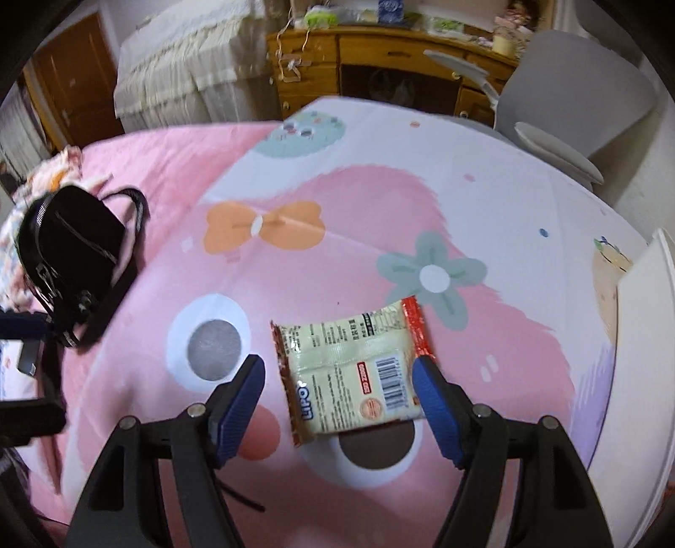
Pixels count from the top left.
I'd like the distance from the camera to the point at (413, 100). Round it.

110 centimeters.

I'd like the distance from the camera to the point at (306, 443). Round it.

12 centimeters.

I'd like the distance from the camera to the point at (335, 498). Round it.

11 centimeters.

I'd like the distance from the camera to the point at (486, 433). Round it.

6 centimeters.

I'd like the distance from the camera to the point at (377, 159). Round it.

23 centimeters.

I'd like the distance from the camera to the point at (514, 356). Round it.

14 centimeters.

